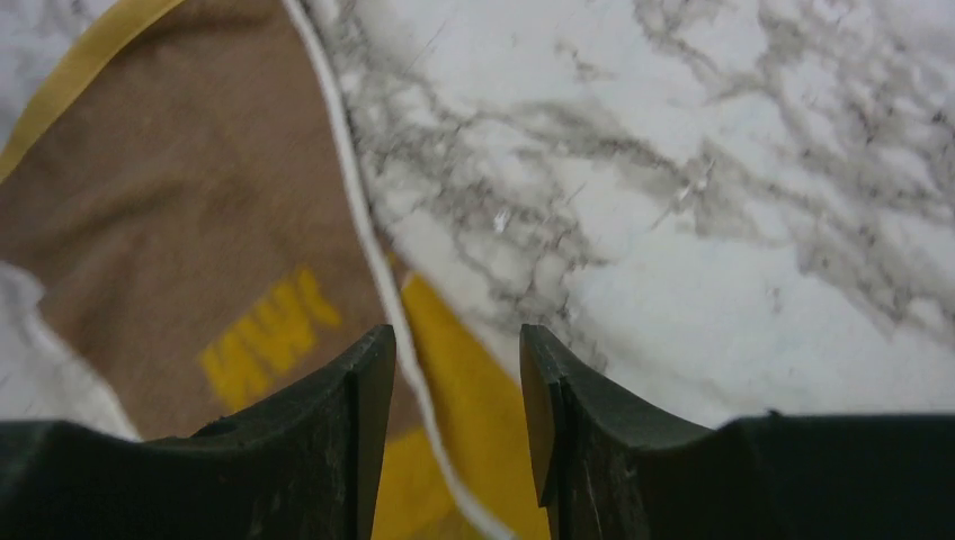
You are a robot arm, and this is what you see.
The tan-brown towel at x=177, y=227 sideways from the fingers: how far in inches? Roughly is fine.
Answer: 6 in left
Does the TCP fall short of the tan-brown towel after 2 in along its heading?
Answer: Yes
